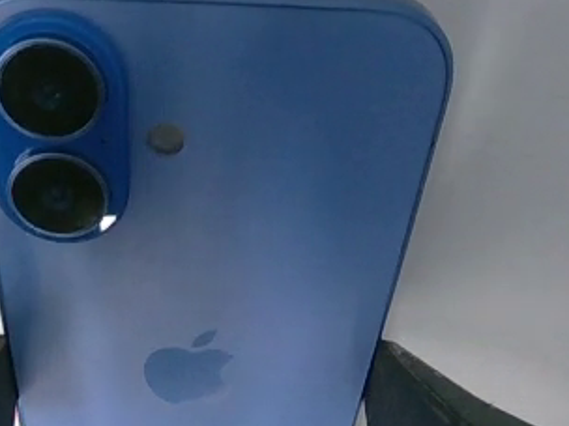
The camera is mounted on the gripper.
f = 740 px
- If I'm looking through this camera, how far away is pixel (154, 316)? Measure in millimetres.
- 131 mm
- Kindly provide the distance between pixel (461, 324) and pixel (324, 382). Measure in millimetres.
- 34 mm
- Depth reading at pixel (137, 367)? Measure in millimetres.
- 137 mm
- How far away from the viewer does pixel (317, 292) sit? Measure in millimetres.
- 131 mm
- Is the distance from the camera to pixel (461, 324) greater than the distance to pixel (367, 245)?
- yep
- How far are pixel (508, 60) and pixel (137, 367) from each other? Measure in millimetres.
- 88 mm
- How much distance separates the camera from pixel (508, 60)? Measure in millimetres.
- 138 mm
